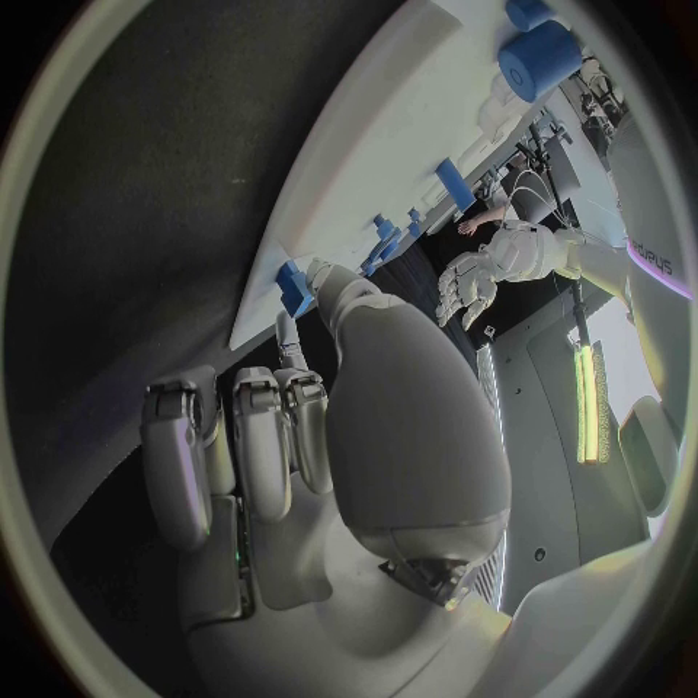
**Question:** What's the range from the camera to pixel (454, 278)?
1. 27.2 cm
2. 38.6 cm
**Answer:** 2.

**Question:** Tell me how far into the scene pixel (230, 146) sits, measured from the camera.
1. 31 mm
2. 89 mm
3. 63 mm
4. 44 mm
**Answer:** 4.

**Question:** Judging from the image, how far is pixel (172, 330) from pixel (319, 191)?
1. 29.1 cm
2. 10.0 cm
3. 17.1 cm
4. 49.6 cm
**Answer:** 2.

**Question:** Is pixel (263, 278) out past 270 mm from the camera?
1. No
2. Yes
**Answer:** 1.

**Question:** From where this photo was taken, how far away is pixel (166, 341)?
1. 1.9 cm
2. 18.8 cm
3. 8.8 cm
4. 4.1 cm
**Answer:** 3.

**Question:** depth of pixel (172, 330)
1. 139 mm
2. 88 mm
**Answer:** 2.

